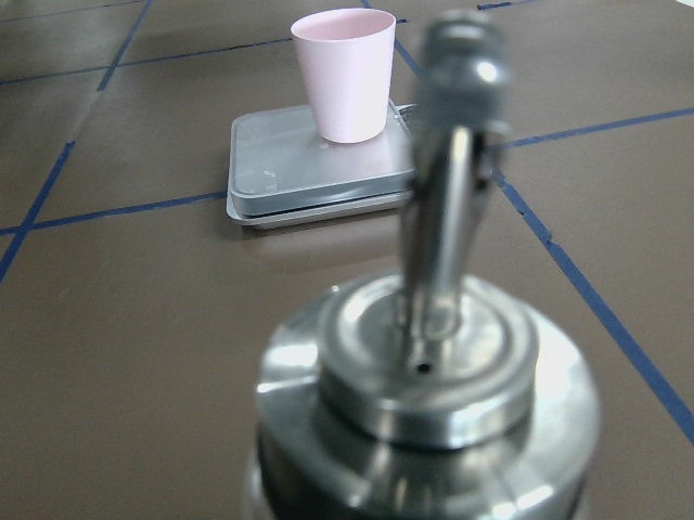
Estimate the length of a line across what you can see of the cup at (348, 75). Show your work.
True size ≈ 6.5 cm
Endpoints: (303, 75), (390, 75)
Size in pixels = 390 - 303 = 87 px
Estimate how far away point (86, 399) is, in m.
0.285
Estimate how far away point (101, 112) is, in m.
0.604
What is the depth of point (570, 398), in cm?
17.9
